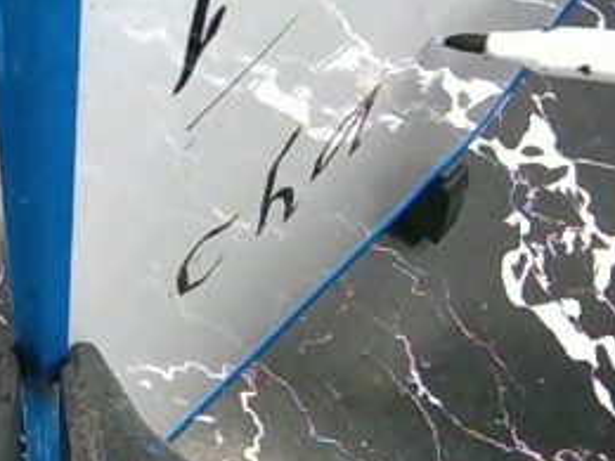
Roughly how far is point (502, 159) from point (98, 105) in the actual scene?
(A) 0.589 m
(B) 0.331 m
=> (B)
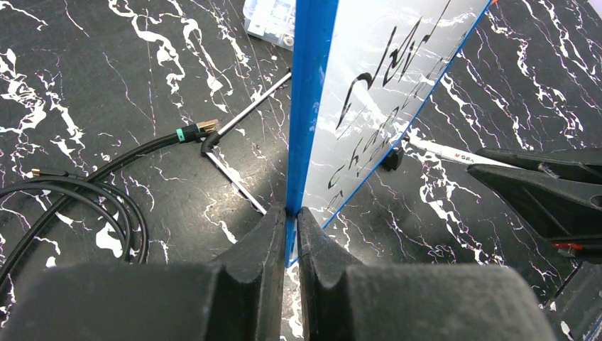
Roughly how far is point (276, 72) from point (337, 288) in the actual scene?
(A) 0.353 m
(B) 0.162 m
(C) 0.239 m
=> (A)
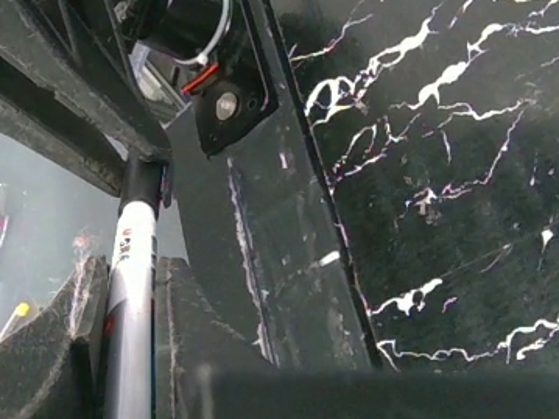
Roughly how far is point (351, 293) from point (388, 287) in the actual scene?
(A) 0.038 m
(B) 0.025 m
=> (B)
